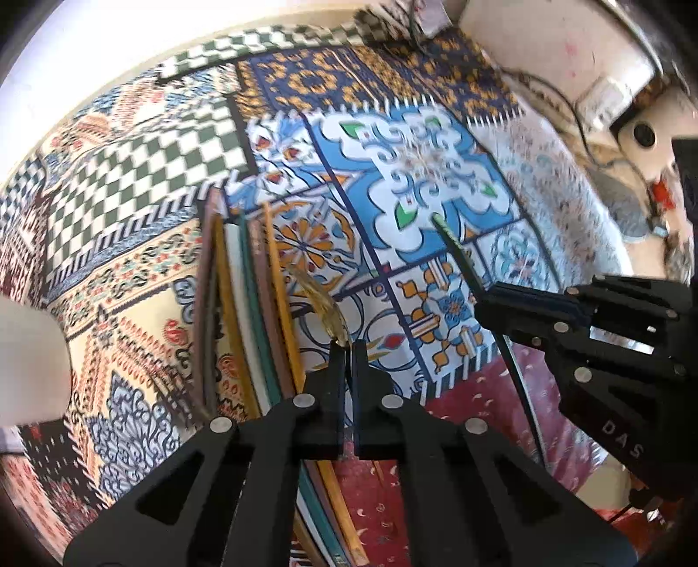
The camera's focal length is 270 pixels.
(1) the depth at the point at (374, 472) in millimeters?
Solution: Estimated at 117 millimetres.
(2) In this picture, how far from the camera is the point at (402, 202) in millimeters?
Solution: Its depth is about 157 millimetres.
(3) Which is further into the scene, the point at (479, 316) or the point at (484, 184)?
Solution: That's the point at (484, 184).
